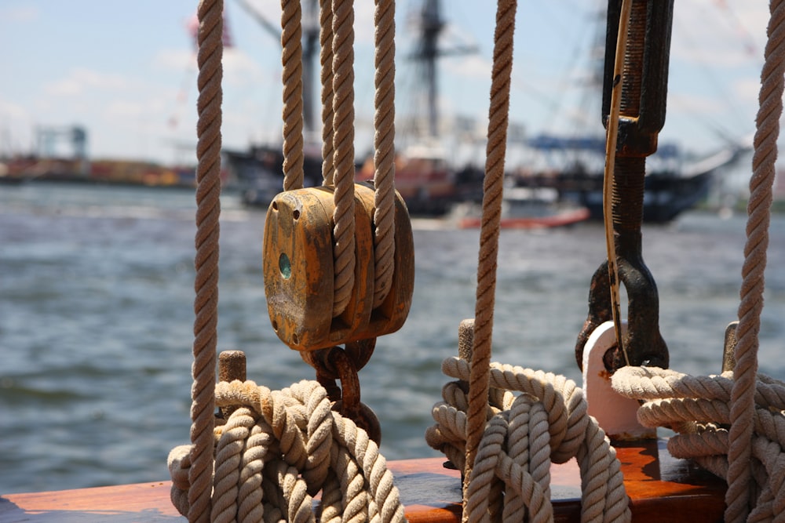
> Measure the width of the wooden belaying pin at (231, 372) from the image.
Best guess: 0.03 meters.
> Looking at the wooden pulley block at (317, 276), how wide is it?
My estimate is 0.16 meters.
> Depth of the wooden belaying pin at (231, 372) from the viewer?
About 1.38 meters from the camera.
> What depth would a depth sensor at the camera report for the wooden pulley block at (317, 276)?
The camera is 1.28 meters from the wooden pulley block at (317, 276).
